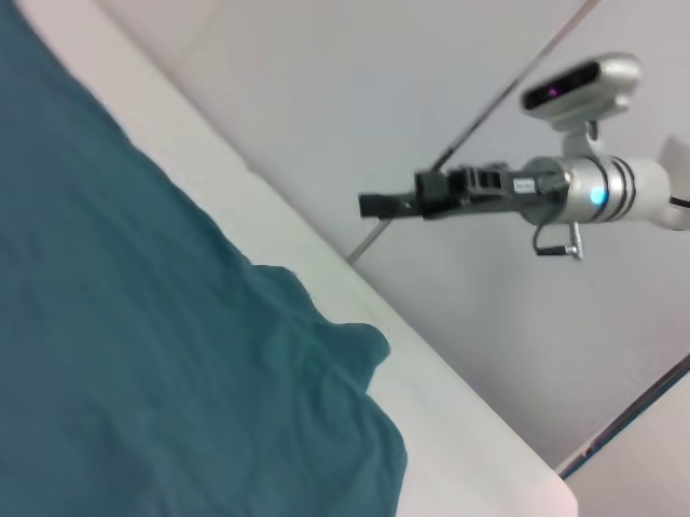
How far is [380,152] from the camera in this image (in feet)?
2.802

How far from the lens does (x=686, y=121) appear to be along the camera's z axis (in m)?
0.741

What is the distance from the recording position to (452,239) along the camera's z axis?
83.6 centimetres

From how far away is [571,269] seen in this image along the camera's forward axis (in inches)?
31.14

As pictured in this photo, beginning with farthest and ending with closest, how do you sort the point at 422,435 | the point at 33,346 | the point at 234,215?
the point at 234,215 → the point at 422,435 → the point at 33,346

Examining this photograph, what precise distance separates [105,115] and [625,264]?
59.3cm

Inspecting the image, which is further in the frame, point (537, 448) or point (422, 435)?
point (537, 448)

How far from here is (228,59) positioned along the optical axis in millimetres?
914

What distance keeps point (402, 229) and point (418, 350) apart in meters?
0.164

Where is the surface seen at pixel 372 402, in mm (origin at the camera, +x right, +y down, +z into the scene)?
(28, 111, 523)

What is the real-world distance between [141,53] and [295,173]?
0.289 m

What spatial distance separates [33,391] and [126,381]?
0.190 feet

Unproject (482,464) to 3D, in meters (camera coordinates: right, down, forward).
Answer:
(0.140, 0.195, 0.637)

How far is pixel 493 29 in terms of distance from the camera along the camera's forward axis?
792 millimetres

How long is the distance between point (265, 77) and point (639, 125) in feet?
1.554

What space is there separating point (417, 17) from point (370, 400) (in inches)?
20.21

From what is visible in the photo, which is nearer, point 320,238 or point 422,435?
point 422,435

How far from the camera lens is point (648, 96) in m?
0.750

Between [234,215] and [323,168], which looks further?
[323,168]

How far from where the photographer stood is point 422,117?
2.732ft

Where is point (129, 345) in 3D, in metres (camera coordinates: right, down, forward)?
(-0.122, 0.049, 0.389)

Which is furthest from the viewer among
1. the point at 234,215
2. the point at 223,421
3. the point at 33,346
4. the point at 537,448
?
the point at 537,448

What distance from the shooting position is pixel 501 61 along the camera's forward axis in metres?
0.794
